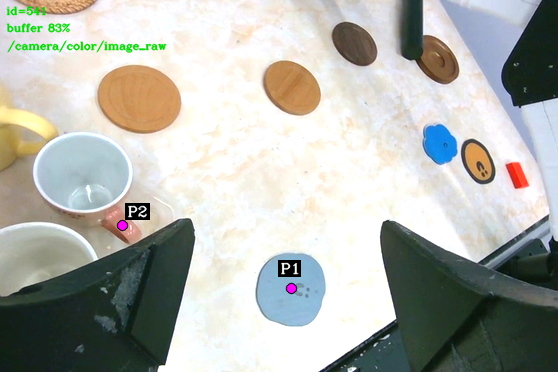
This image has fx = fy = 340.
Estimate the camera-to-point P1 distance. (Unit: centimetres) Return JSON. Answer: {"answer_cm": 38.7}
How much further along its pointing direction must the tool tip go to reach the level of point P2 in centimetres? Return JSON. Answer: {"answer_cm": 7.2}
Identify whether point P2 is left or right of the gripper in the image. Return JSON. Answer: {"answer": "left"}
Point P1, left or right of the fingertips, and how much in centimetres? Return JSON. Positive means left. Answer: {"left_cm": -0.7}
